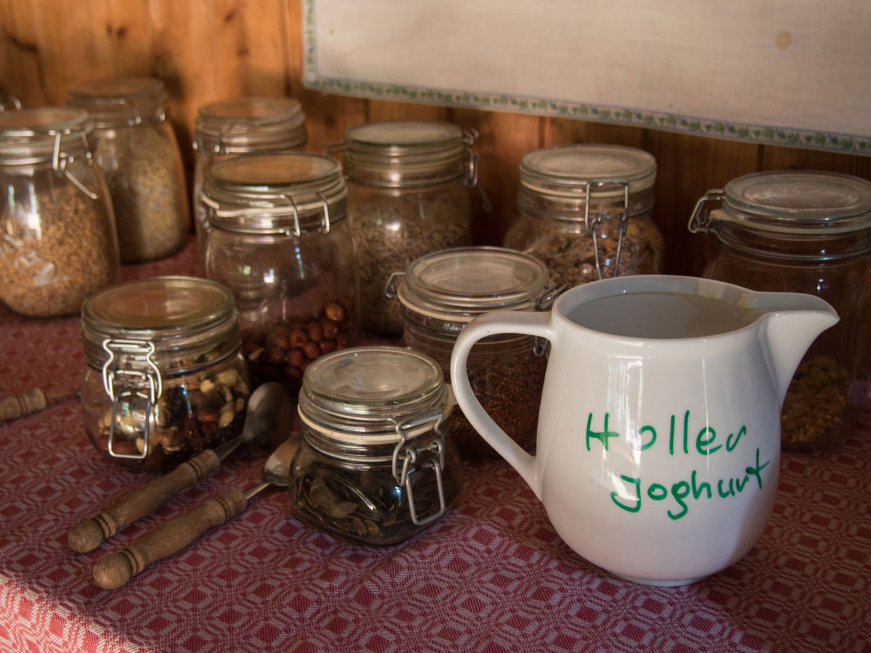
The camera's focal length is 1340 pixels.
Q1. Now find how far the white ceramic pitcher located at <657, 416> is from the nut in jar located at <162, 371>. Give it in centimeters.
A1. ~29.6 centimeters

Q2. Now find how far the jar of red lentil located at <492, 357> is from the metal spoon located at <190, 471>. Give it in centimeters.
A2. ~18.6 centimeters

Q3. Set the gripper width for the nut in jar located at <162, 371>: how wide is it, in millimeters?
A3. ~92 millimeters

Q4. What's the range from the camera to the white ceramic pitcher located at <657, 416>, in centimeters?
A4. ~63.2 centimeters

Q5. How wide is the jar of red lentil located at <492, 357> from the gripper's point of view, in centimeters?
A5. ~9.6 centimeters

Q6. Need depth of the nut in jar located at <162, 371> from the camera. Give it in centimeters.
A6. ~77.0 centimeters

